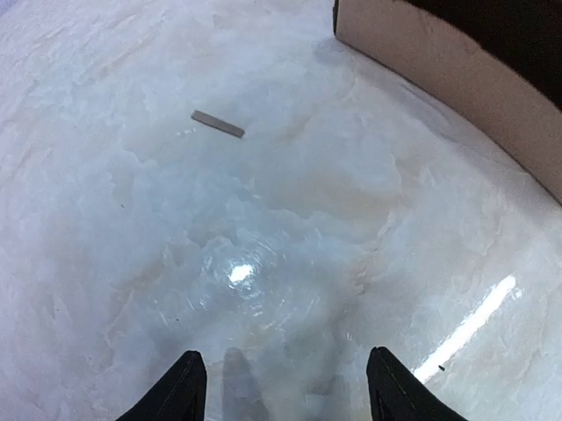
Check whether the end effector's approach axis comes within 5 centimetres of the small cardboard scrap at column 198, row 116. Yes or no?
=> no
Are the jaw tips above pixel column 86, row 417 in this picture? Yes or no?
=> yes
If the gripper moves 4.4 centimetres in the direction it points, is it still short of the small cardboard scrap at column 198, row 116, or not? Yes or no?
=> yes
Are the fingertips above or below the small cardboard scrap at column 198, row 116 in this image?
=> below
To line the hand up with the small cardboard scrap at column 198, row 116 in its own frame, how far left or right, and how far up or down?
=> left: 4.4 centimetres, up: 6.4 centimetres
